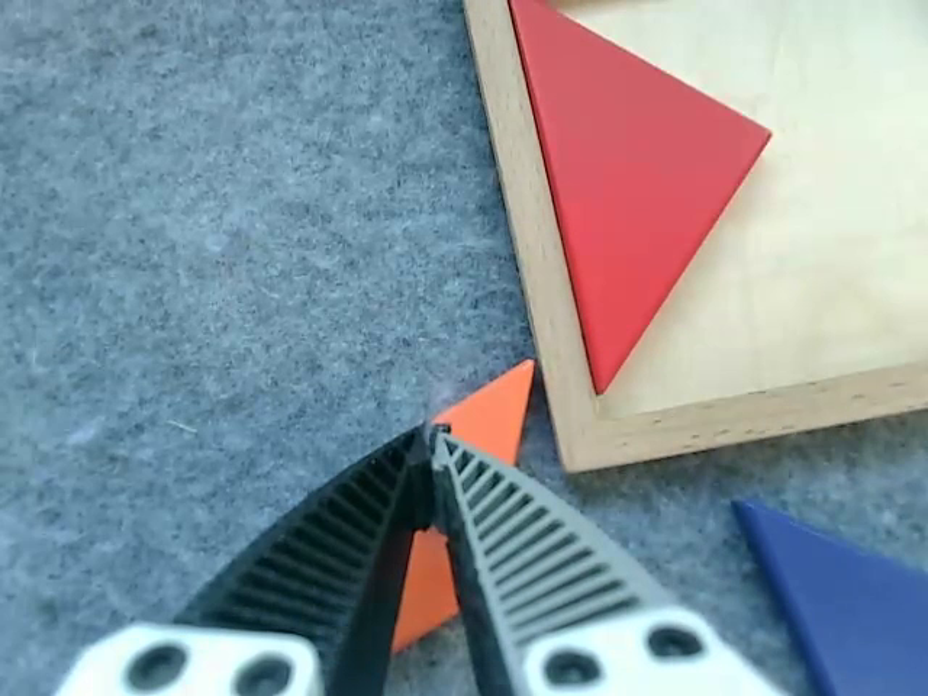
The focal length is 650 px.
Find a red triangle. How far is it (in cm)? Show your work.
Location: (624, 161)
Endpoints: (552, 197), (760, 151)
Size in the image = √((760 − 552)² + (197 − 151)²) = 213 px
Real size ≈ 4.5 cm
Depth = focal length × real size / size in the image = 650 × 4.5 / 213 = 13.7 cm
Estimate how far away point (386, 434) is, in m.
0.143
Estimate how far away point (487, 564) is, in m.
0.088
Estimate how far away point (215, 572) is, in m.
0.140
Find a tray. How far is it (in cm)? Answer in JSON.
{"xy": [558, 334], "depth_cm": 13.7}
